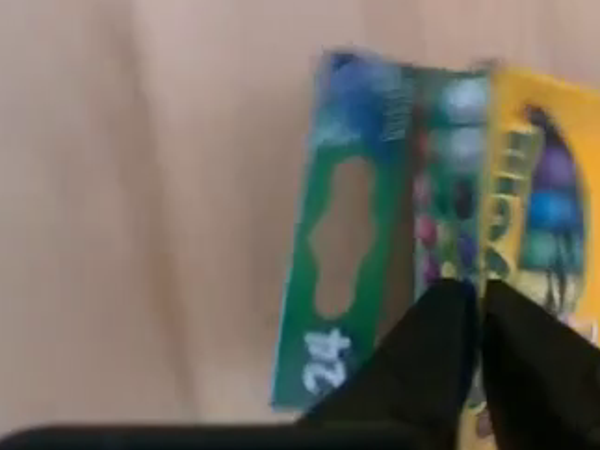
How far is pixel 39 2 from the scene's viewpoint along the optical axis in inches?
4.57

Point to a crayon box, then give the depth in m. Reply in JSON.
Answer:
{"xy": [563, 268], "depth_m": 0.101}

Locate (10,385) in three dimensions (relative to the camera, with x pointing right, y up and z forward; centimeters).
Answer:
(-5.2, -2.9, 12.3)

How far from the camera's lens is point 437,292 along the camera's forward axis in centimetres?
9.8

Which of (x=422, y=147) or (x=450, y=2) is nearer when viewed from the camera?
(x=422, y=147)

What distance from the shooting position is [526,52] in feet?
0.424

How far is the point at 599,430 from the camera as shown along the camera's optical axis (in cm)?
5.3

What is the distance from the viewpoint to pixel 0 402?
123 mm

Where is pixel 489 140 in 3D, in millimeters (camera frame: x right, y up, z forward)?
(31, 14, 96)

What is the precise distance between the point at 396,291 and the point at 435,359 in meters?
0.035

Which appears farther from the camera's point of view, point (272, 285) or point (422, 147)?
point (272, 285)

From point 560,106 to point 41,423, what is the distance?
11.2cm

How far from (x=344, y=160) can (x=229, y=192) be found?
0.027 m

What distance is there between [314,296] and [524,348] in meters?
0.046

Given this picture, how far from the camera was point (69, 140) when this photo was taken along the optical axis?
0.392ft

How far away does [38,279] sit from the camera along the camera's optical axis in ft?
0.399

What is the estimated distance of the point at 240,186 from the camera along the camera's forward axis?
0.125 metres
